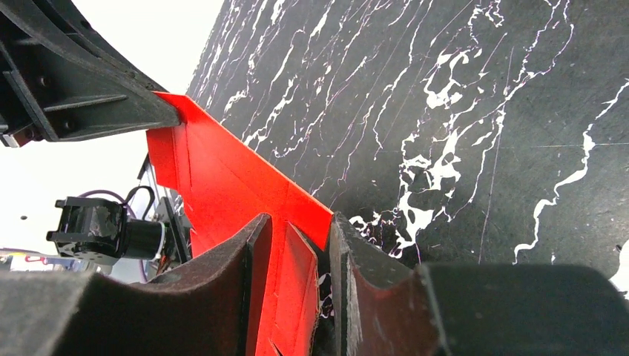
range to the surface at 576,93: 0.16 m
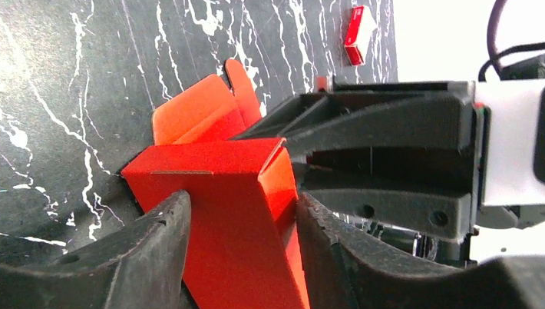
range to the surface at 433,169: 0.17 m
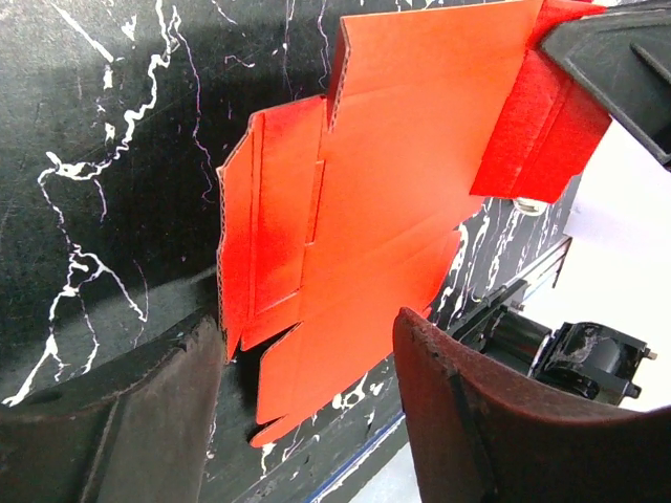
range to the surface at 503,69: 0.20 m
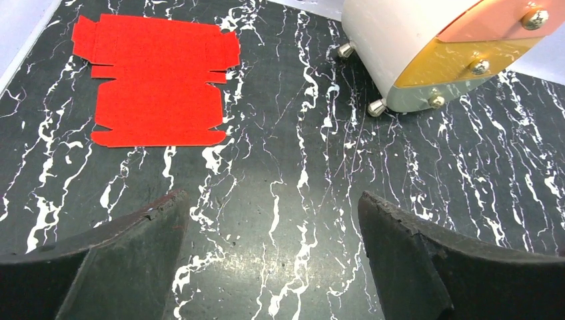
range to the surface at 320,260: 0.35 m
